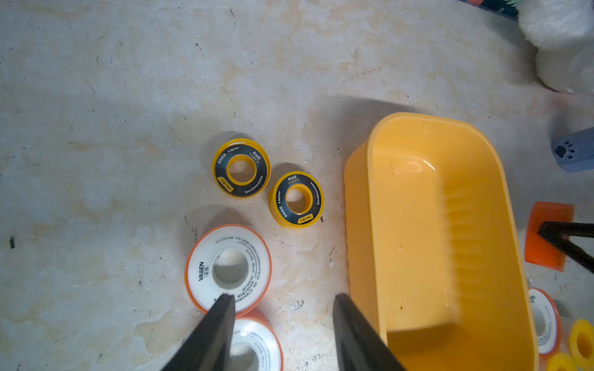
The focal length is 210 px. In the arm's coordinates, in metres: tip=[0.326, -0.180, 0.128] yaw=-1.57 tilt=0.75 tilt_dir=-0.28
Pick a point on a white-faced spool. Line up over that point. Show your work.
White-faced spool: at (230, 270)
Where the gripper would land: (262, 273)
Offset right in the image ≈ -0.028 m
Offset up in the image ≈ 0.000 m
Image right, in the arm's axes = (cos(yaw), sin(yaw)) = (cos(-1.57), sin(-1.57)) = (0.001, -1.000)
Image up, in the arm's axes = (-sin(yaw), cos(yaw)) = (1.000, 0.001)
Move = offset right × image right + offset up × image up = -0.028 × (0.001, -1.000) + 0.000 × (1.000, 0.001) = (0.000, 0.028) m
New position = tip + move = (0.326, -0.180) + (0.000, 0.028) = (0.326, -0.152) m
Length of the move = √(0.000² + 0.028²) = 0.028 m
Lined up before the move (within 0.02 m)? 0.028 ≥ 0.02, so no
